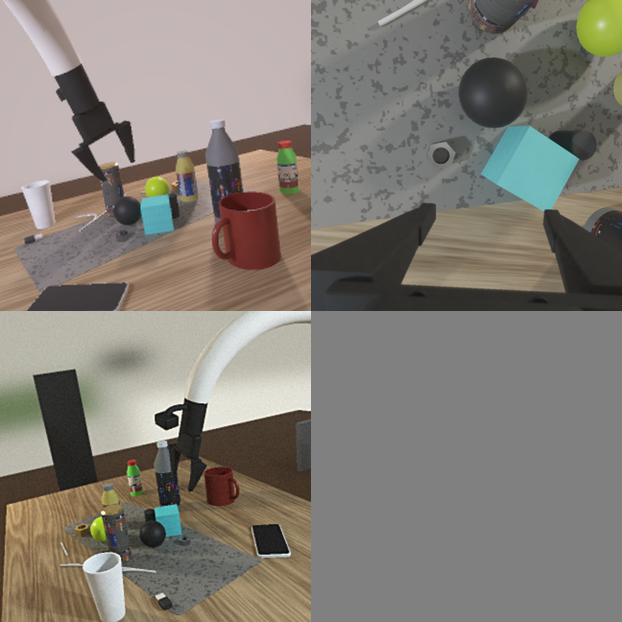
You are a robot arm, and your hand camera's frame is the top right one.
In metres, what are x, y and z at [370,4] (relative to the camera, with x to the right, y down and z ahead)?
(-0.089, -0.142, 0.285)

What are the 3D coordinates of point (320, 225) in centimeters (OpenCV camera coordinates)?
(-13.8, 6.7, 29.5)

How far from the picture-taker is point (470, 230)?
0.33m

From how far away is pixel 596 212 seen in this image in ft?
1.14

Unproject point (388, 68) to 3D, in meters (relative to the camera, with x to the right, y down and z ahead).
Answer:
(-0.075, -0.085, 0.293)

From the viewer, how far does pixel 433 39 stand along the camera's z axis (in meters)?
0.30

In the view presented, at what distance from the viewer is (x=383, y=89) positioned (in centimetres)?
29.4

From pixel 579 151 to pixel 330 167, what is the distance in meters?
0.24

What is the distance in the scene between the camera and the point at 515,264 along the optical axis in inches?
13.34

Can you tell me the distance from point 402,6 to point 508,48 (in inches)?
4.42

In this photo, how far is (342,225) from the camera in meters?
0.30

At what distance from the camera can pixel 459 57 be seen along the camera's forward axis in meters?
0.30

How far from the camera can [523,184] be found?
0.27 m

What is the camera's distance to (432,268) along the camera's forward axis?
32.1 centimetres
